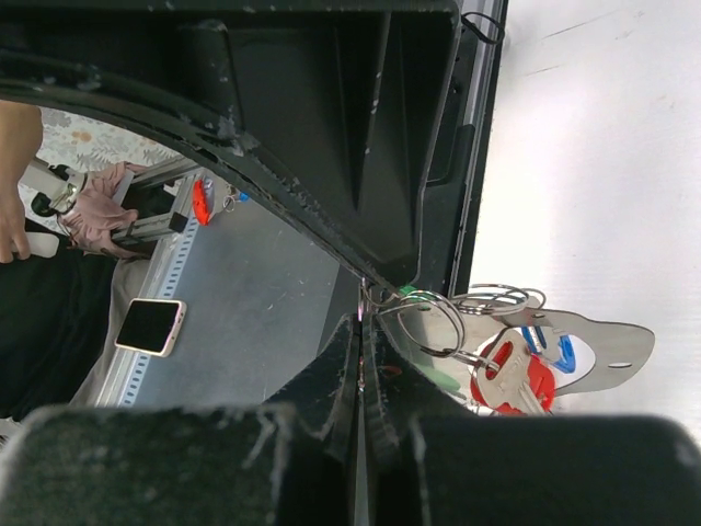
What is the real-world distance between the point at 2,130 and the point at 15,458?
0.997 m

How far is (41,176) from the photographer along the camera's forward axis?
0.914 meters

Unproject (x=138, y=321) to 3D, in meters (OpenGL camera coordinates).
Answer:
(-0.320, -0.089, -0.724)

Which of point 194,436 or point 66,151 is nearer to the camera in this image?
point 194,436

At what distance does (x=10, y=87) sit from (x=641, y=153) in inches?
15.00

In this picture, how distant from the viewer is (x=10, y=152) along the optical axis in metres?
0.809

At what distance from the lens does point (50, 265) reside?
93.5cm

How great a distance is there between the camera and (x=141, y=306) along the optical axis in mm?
738

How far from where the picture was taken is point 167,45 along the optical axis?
82 mm

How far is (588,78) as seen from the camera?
39.4 centimetres

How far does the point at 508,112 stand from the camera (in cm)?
43.6

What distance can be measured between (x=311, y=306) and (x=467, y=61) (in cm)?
30.5

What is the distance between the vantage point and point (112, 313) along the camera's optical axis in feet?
3.105

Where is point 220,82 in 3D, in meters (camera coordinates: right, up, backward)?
(-0.024, 0.033, -0.088)

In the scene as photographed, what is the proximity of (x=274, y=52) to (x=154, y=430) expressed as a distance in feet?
0.291

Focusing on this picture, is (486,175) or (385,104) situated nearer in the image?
(385,104)
